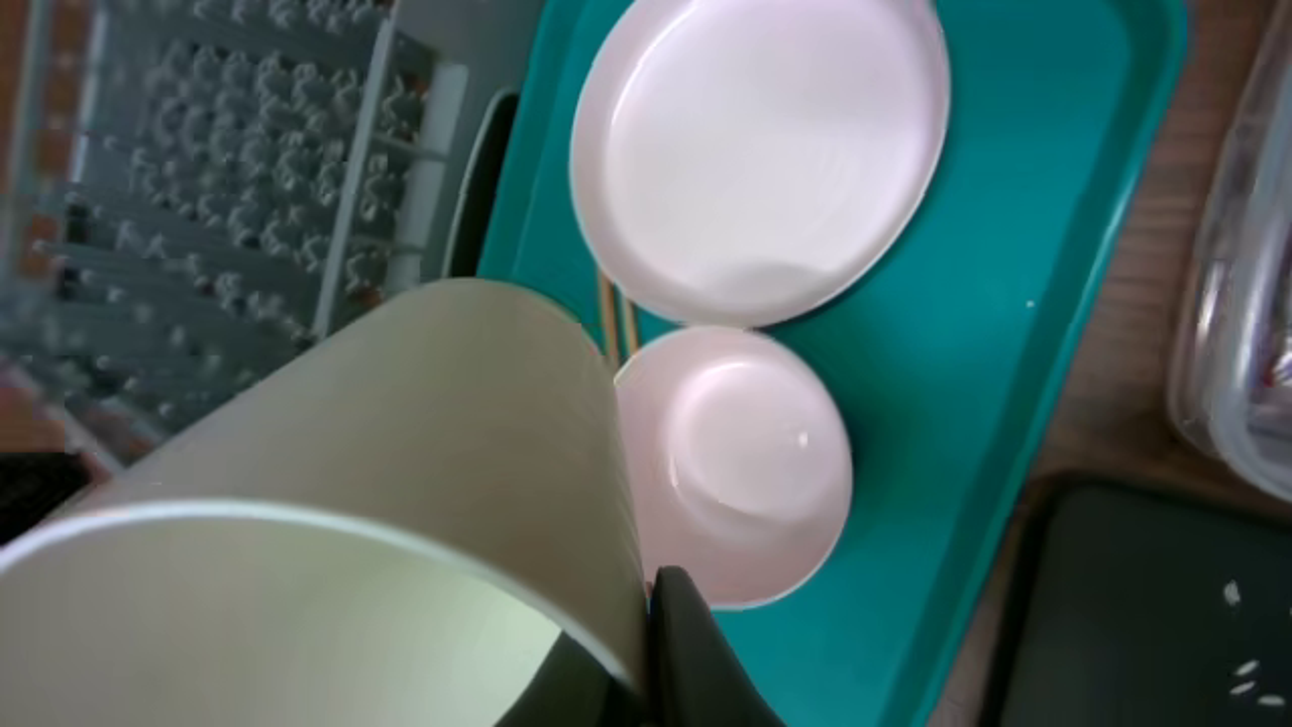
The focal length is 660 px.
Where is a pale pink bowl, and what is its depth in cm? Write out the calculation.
Location: (737, 457)
Edge pixels: (716, 328), (762, 602)
Apparent size = √((762 - 716)² + (602 - 328)²) = 278 px
Actual size ≈ 11.6 cm
Depth = focal length · actual size / apparent size = 660 · 11.6 / 278 = 27.5 cm
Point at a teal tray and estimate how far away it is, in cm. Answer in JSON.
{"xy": [939, 346], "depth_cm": 27.6}
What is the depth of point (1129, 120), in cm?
23.8
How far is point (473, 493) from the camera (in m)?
0.062
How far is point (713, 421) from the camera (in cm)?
30.7
